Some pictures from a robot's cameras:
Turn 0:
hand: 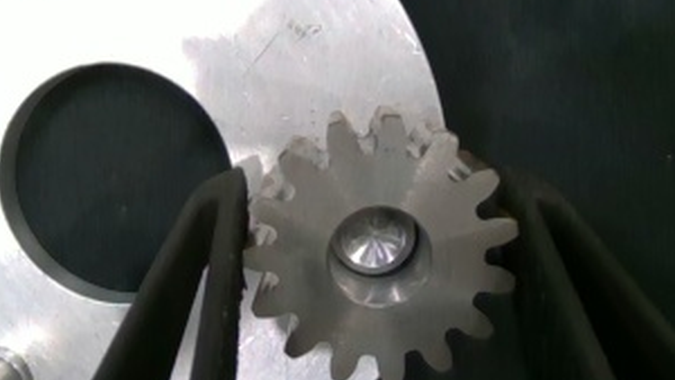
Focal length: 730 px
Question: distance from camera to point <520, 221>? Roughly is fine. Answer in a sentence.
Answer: It's about 107 millimeters away.

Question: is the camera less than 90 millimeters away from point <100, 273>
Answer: No.

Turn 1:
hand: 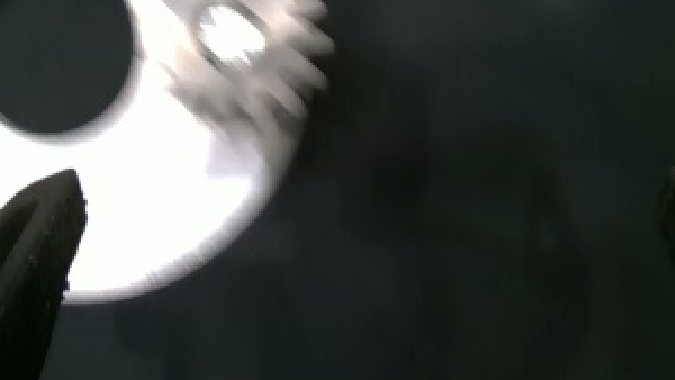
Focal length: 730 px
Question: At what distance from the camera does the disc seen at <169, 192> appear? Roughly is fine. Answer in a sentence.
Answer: The depth is 197 millimeters.

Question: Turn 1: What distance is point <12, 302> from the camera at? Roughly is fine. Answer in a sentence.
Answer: It's roughly 91 millimeters from the lens.

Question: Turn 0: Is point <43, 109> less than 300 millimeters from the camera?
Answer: Yes.

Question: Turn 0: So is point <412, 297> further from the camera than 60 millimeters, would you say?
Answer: Yes.

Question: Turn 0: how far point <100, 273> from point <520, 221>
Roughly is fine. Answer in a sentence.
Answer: It comes to 98 millimeters.

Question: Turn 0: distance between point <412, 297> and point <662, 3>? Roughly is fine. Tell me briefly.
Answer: Roughly 85 millimeters in a straight line.

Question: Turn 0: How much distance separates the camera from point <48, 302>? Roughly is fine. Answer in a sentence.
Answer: I'd estimate 158 millimeters.

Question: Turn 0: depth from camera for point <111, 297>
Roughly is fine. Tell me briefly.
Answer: Depth: 159 millimeters.

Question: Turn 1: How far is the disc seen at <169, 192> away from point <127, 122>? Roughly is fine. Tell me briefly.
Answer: Around 22 millimeters, point to point.

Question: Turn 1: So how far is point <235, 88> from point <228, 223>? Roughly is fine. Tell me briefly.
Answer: Just about 39 millimeters.

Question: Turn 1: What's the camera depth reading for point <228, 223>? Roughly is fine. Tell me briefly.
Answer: Roughly 198 millimeters.

